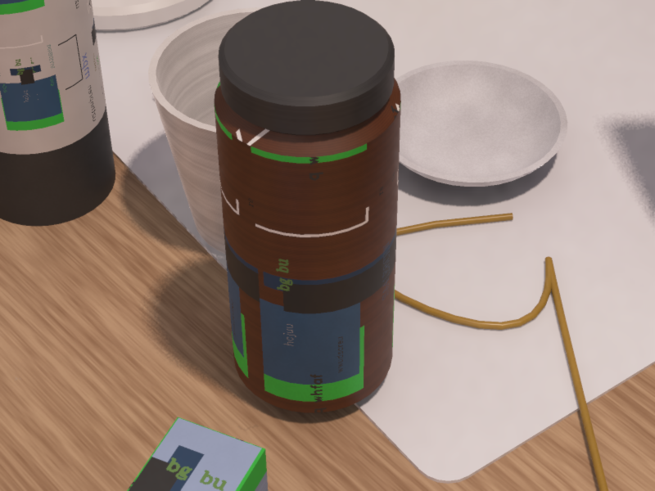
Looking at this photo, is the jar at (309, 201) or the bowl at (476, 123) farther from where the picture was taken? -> The bowl.
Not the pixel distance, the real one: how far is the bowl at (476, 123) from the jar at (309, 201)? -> 21.4 cm.
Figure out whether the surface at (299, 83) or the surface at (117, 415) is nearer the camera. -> The surface at (299, 83).
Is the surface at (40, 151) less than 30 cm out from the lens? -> Nope.
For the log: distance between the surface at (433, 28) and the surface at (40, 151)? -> 22.3 cm.
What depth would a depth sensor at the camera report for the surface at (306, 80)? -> 44.9 cm.
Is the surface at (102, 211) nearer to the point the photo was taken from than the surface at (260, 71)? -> Nope.
